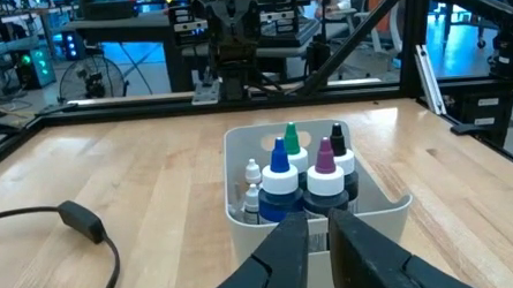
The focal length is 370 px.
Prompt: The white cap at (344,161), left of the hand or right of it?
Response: right

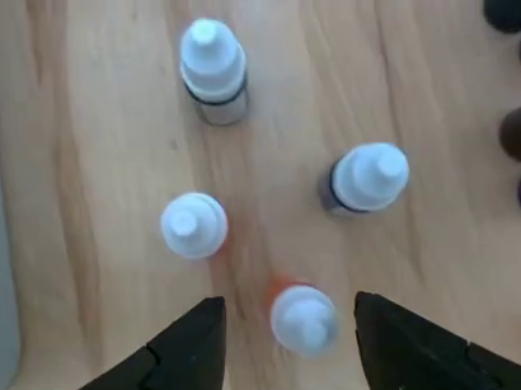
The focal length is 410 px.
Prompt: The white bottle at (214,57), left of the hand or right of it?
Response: left

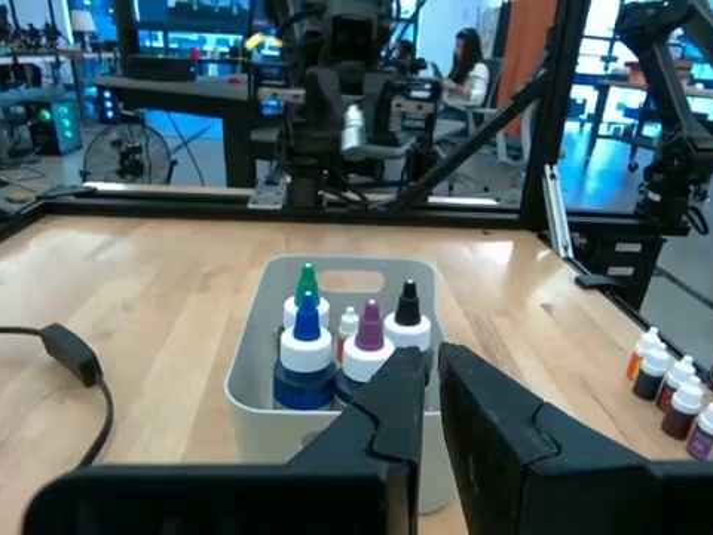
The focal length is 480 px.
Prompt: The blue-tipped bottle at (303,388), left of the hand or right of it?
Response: left

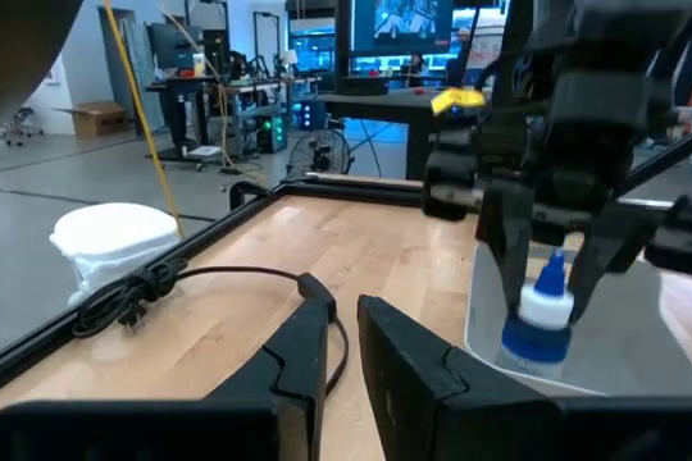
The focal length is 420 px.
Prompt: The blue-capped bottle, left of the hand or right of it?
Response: right

